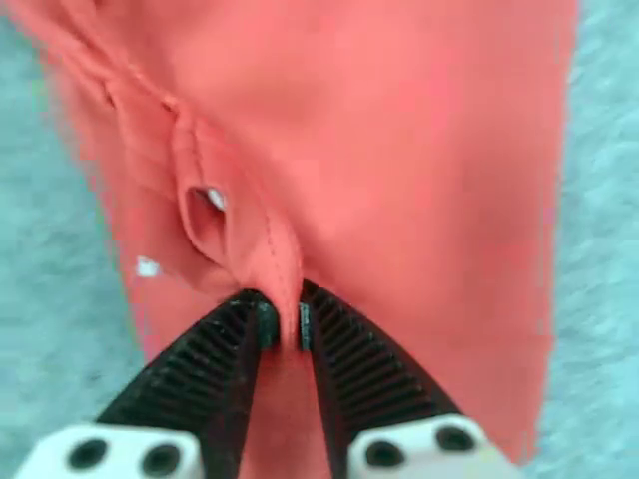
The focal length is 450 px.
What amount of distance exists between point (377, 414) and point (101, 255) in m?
0.10

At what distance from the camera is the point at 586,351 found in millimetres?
164

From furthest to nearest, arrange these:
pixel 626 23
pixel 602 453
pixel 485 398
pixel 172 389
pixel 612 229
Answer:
pixel 602 453 → pixel 485 398 → pixel 612 229 → pixel 626 23 → pixel 172 389

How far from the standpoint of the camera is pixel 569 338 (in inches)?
6.35

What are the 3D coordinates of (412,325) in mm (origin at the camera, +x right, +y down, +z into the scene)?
(33, 31, 154)

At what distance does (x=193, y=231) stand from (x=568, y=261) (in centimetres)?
11.8

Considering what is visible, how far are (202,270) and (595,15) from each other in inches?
5.00

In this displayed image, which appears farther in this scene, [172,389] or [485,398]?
[485,398]

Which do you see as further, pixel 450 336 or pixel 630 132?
pixel 450 336

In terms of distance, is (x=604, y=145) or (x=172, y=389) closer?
(x=172, y=389)

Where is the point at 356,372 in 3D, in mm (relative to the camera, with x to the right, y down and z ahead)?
(9, 29, 96)

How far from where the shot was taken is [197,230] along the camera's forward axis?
5.18 inches

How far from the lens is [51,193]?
133 millimetres

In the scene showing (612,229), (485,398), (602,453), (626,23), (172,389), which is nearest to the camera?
(172,389)

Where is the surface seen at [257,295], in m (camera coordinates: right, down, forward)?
(-0.016, 0.017, 0.123)

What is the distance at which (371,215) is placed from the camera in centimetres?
14.2

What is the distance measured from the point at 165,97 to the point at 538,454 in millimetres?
197

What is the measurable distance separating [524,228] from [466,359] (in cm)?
5.0

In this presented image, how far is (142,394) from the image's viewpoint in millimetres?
87

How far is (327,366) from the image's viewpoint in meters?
0.10

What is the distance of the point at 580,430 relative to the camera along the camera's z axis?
0.18 m

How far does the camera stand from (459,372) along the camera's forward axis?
0.16 meters

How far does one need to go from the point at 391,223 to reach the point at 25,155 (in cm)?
10.9
